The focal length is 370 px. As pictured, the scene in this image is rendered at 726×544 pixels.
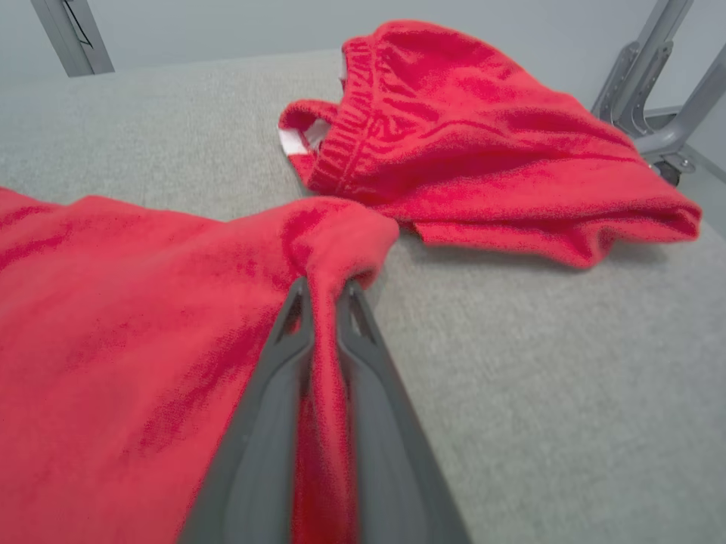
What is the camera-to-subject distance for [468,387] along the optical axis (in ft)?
0.452

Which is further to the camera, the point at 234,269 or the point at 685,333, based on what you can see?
the point at 685,333

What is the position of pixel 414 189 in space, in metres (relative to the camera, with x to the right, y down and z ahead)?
(0.022, -0.036, 0.165)

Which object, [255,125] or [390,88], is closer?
[390,88]

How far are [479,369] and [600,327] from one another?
0.190 ft

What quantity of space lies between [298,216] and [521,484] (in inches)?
4.62

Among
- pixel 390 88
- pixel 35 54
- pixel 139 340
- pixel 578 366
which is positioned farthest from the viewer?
pixel 35 54

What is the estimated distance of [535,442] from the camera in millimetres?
128

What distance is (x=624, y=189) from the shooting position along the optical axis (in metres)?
0.168

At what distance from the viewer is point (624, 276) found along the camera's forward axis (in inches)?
6.99

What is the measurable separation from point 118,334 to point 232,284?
40mm

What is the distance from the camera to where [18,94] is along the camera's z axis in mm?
264

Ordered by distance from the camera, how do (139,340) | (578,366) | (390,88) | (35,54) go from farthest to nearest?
(35,54) > (390,88) > (578,366) > (139,340)

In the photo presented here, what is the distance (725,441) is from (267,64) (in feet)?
1.184

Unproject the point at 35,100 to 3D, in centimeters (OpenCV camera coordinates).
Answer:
(-25.2, -13.3, 25.4)

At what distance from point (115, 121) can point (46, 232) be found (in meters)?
0.127

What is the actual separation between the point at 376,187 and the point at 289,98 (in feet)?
0.475

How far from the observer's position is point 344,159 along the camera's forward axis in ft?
0.496

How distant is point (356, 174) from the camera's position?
0.152m

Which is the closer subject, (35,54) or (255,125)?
(255,125)

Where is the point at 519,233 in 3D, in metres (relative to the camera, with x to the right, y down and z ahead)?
(0.067, -0.017, 0.165)

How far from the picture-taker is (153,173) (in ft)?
0.633

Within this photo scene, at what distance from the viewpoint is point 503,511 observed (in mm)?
116
